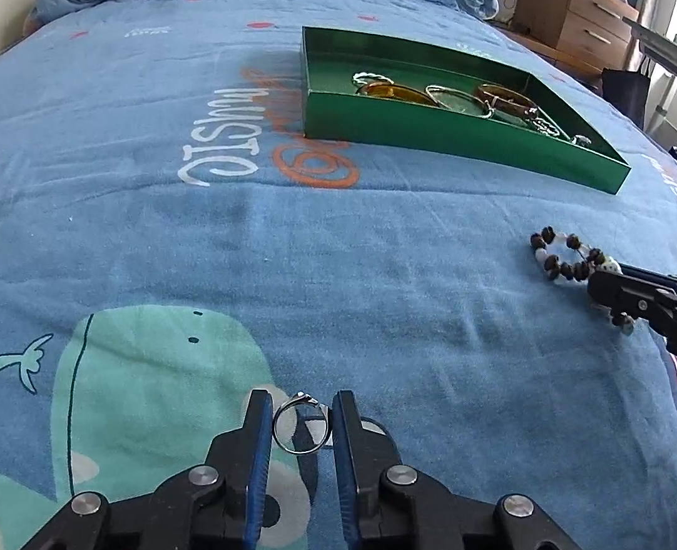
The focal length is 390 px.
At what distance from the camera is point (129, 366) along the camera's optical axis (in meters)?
0.136

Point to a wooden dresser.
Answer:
[575, 12]

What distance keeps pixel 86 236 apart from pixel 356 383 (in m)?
0.158

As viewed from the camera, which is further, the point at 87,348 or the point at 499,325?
the point at 499,325

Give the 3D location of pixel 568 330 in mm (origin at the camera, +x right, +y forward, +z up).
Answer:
(123, 177, -27)

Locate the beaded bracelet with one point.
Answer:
(565,256)

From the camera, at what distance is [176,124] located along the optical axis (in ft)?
0.828

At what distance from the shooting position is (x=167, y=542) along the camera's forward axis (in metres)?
0.049

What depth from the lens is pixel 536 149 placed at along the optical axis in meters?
0.263

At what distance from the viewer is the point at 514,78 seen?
16.47 inches

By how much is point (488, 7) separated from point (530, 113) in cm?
117.1

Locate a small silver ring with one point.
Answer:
(301,429)

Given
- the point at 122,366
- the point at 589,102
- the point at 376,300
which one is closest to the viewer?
the point at 122,366

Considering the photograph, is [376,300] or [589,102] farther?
[589,102]

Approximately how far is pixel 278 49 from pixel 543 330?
406 mm

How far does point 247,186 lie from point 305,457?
0.483ft

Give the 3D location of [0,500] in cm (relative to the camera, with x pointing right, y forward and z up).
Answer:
(-13.4, 8.9, -8.9)

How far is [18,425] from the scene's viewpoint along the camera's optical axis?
0.110 metres

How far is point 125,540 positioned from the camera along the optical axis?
54 mm

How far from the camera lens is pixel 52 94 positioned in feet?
0.996
